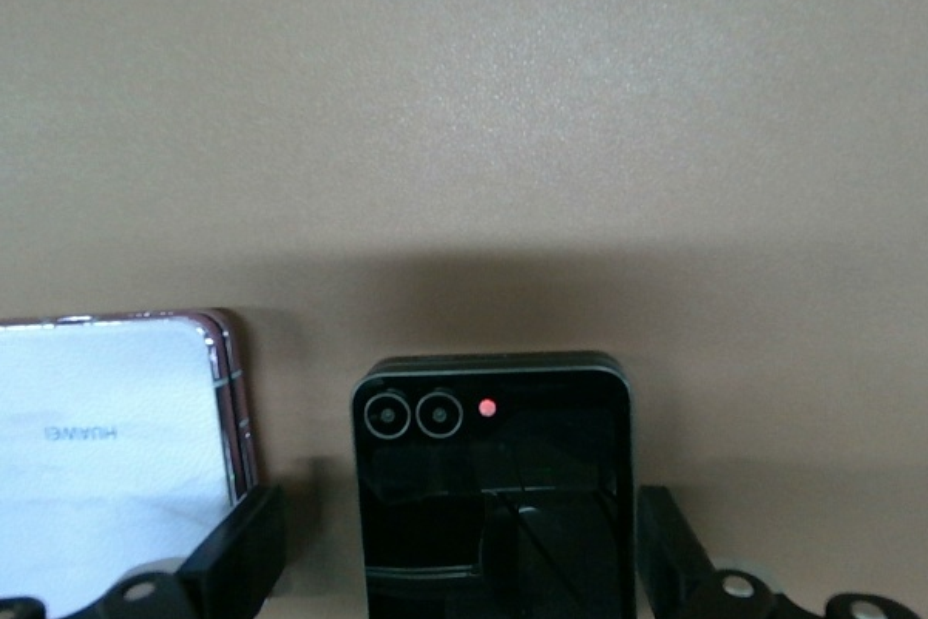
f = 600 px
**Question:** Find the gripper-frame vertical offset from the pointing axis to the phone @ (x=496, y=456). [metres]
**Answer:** Estimate: 0.022 m up.

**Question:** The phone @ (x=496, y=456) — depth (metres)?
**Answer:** Around 0.138 m.

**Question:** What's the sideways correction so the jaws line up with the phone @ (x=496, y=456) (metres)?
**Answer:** From here, 0.010 m to the right.

